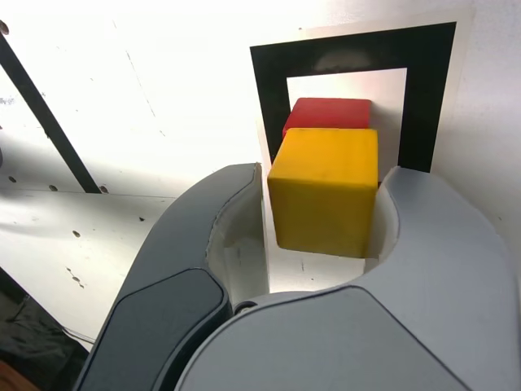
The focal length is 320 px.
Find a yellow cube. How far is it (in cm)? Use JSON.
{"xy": [322, 178], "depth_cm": 11.2}
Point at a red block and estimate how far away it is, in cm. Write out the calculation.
Position in the image: (312, 112)
Edge pixels: (288, 117), (369, 109)
Span in pixels = sqrt((369 - 288)^2 + (117 - 109)^2) = 81 px
Physical span: about 4.1 cm
Distance = focal length * physical span / span in pixels = 320 * 4.1 / 81 = 16.2 cm
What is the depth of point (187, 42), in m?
0.180
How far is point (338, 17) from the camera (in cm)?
15.1
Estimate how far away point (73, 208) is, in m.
0.323
